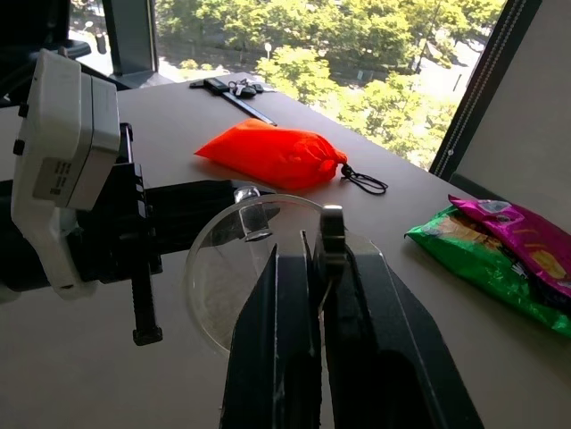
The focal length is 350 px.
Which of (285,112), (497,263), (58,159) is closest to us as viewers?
(58,159)

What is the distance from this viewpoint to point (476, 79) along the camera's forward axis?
25.60 inches

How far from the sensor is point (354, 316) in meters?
0.07

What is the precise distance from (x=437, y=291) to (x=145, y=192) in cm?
32.7

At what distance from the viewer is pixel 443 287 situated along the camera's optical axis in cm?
39.3

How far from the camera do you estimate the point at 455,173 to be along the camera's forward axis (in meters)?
0.70

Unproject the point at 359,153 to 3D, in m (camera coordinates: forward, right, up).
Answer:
(0.600, 0.127, 0.112)

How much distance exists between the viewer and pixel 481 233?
423 mm

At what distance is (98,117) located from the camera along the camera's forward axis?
0.417 ft

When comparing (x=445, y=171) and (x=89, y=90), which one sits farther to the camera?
(x=445, y=171)

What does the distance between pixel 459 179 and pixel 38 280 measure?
0.71 m

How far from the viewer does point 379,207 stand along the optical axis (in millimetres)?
489

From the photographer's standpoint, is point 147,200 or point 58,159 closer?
point 58,159

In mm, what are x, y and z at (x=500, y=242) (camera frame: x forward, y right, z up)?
(412, 254, -27)

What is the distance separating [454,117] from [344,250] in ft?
2.40

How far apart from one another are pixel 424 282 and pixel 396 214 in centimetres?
11.7

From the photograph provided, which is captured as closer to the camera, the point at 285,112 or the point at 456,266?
the point at 456,266

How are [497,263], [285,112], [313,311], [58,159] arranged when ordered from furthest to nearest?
1. [285,112]
2. [497,263]
3. [58,159]
4. [313,311]

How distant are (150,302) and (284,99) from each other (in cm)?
64.3

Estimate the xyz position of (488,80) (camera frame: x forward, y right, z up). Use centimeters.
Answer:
(62.9, 36.7, 25.0)

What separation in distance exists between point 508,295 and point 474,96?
44.0 cm

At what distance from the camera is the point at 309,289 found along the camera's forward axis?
72mm

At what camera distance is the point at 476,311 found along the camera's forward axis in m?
0.37
